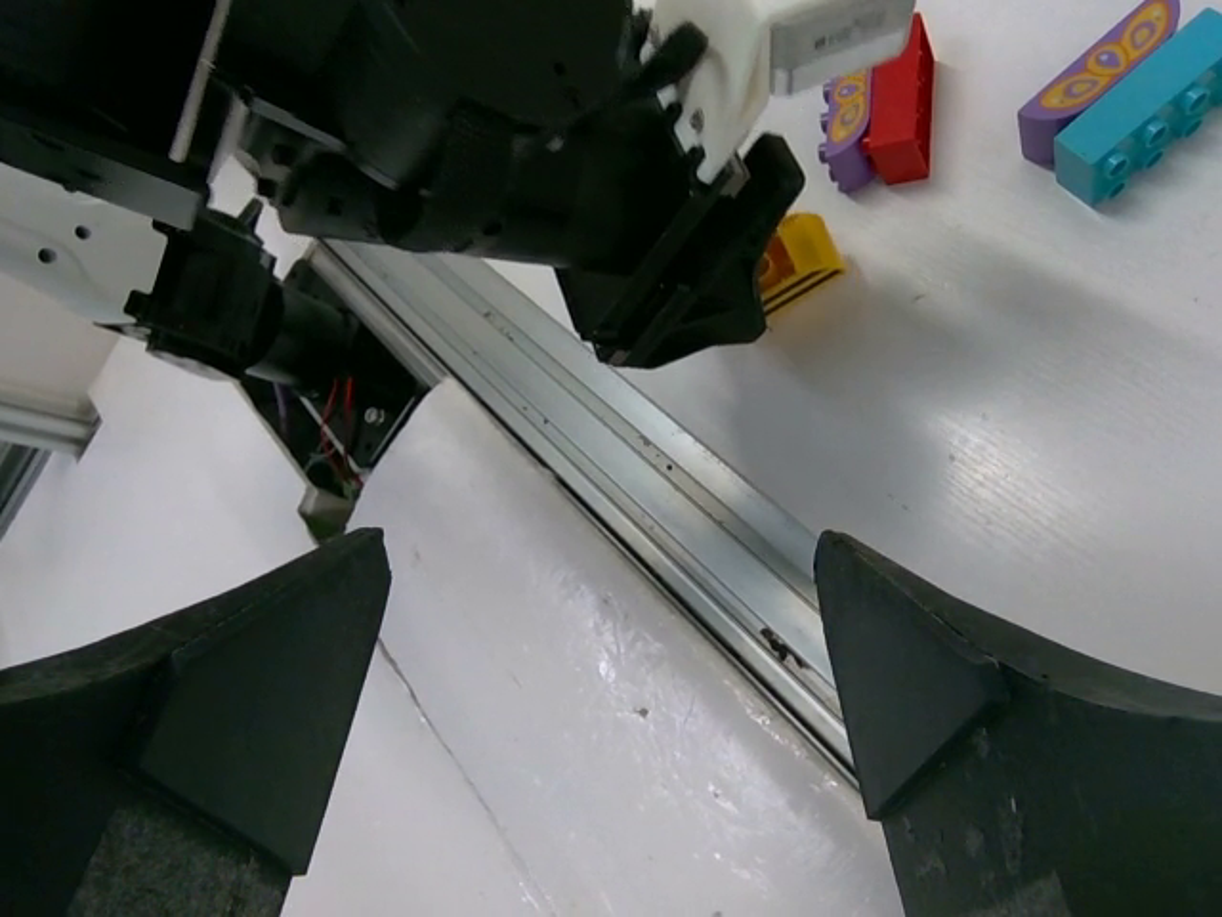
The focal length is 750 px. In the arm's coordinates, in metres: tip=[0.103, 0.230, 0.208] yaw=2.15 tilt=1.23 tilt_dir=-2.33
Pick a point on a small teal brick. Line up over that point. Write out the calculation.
Small teal brick: pixel (1156, 106)
Where the gripper would land: (870, 615)
Offset right in the picture ~ 0.126 m
Offset up in the picture ~ 0.172 m
Picture right, in the arm's axes = (cos(yaw), sin(yaw)) = (cos(2.15), sin(2.15)) = (-0.547, 0.837)
Picture up, in the arm's axes = (-sin(yaw), cos(yaw)) = (-0.837, -0.547)
Move = offset right * picture right + offset up * picture up = 0.126 * (-0.547, 0.837) + 0.172 * (-0.837, -0.547) = (-0.213, 0.011) m
Goal = tip + move = (0.103, 0.230) + (-0.213, 0.011) = (-0.110, 0.241) m
Distance to move = sqrt((-0.213)**2 + 0.011**2) = 0.213 m
Already lined up (within 0.02 m)? 0.213 >= 0.02, so no
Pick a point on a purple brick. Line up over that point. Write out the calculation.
Purple brick: pixel (846, 123)
Where the gripper would land: (870, 615)
Offset right in the picture ~ 0.018 m, after correcting for the viewing angle (in raw pixels, the point is left of the landing spot)
Offset up in the picture ~ 0.210 m
Picture right, in the arm's axes = (cos(yaw), sin(yaw)) = (cos(2.15), sin(2.15)) = (-0.547, 0.837)
Picture up, in the arm's axes = (-sin(yaw), cos(yaw)) = (-0.837, -0.547)
Move = offset right * picture right + offset up * picture up = 0.018 * (-0.547, 0.837) + 0.210 * (-0.837, -0.547) = (-0.186, -0.100) m
Goal = tip + move = (0.103, 0.230) + (-0.186, -0.100) = (-0.083, 0.130) m
Distance to move = sqrt((-0.186)**2 + (-0.100)**2) = 0.211 m
Already lined up (within 0.02 m)? 0.211 >= 0.02, so no
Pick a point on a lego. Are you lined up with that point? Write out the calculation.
Lego: pixel (1075, 77)
Where the gripper would land: (870, 615)
Offset right in the picture ~ 0.105 m
Offset up in the picture ~ 0.195 m
Picture right, in the arm's axes = (cos(yaw), sin(yaw)) = (cos(2.15), sin(2.15)) = (-0.547, 0.837)
Picture up, in the arm's axes = (-sin(yaw), cos(yaw)) = (-0.837, -0.547)
Move = offset right * picture right + offset up * picture up = 0.105 * (-0.547, 0.837) + 0.195 * (-0.837, -0.547) = (-0.221, -0.019) m
Goal = tip + move = (0.103, 0.230) + (-0.221, -0.019) = (-0.118, 0.211) m
Distance to move = sqrt((-0.221)**2 + (-0.019)**2) = 0.222 m
Lined up (within 0.02 m)? 0.222 >= 0.02, so no
